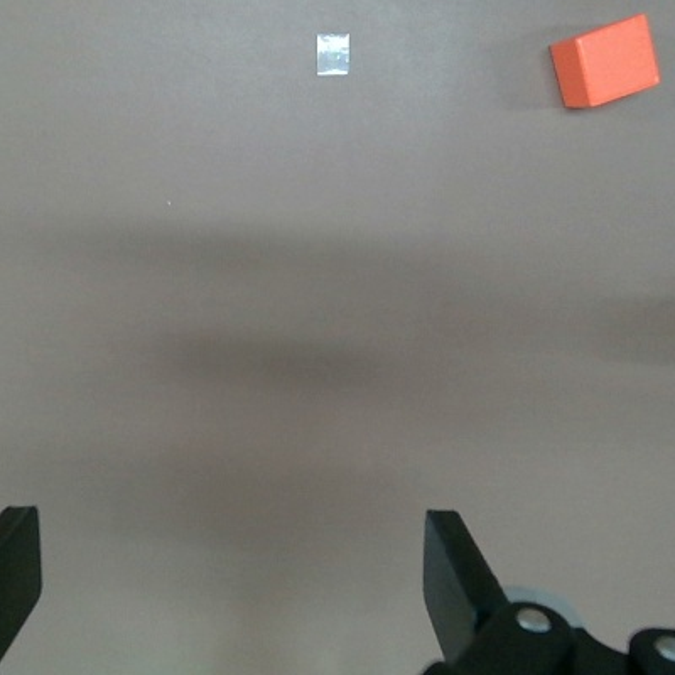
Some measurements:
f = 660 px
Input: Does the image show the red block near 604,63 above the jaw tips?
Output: yes
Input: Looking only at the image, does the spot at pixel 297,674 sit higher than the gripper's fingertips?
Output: no
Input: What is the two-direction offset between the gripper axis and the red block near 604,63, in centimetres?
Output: right by 23.6 cm, then up by 18.4 cm
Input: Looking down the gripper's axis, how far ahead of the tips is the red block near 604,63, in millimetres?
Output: 298 mm
